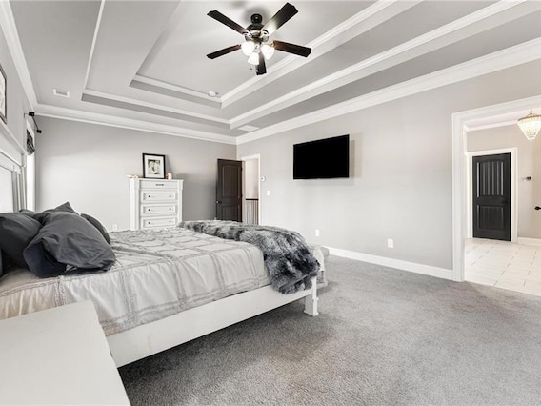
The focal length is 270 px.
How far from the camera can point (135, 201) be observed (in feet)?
15.9

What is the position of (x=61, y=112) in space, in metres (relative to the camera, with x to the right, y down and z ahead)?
(-3.47, -1.49, 4.31)

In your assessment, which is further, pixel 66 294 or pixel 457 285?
pixel 457 285

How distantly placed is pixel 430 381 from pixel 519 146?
6220mm

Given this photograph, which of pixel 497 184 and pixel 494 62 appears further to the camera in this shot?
pixel 497 184

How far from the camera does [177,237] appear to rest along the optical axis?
2.49 meters

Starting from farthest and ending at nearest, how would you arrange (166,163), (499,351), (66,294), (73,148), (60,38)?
(166,163)
(73,148)
(60,38)
(499,351)
(66,294)

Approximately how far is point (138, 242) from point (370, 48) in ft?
10.0

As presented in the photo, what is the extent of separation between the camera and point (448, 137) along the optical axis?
11.1 feet

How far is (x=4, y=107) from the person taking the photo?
79.2 inches

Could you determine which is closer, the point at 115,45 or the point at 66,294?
the point at 66,294

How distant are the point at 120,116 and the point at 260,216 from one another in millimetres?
3444

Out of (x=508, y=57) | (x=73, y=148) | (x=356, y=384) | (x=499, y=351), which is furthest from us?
(x=73, y=148)

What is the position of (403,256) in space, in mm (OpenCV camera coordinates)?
(1841, 748, 3788)

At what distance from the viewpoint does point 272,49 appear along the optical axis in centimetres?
256

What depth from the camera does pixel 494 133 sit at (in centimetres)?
593

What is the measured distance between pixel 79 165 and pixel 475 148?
8169 mm

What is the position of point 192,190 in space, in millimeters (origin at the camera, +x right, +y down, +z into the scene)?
(-1770, -293, 6001)

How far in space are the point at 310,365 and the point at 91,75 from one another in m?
4.05

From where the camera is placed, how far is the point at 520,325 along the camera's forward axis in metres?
2.21

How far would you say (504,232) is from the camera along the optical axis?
19.5ft

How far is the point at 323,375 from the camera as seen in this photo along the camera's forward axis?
1.58 metres

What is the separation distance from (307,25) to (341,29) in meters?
0.35
